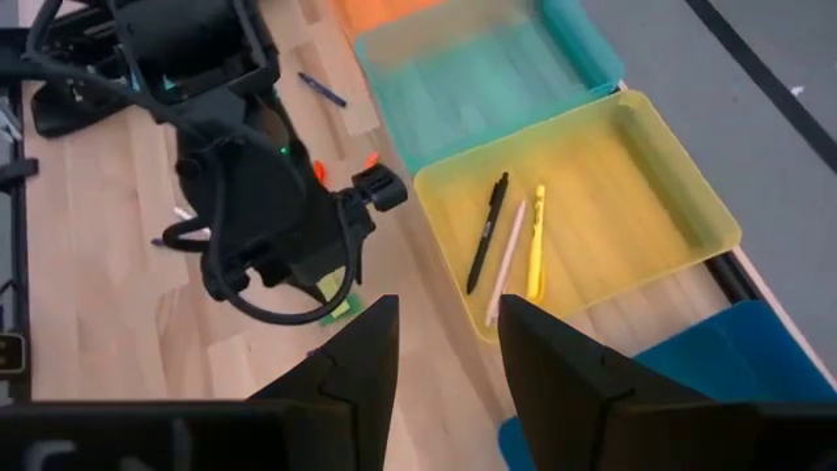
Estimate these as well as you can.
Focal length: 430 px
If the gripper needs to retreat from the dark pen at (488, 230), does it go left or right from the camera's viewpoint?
Left.
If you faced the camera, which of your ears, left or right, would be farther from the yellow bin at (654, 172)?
Right.
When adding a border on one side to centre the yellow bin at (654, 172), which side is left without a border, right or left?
Left.
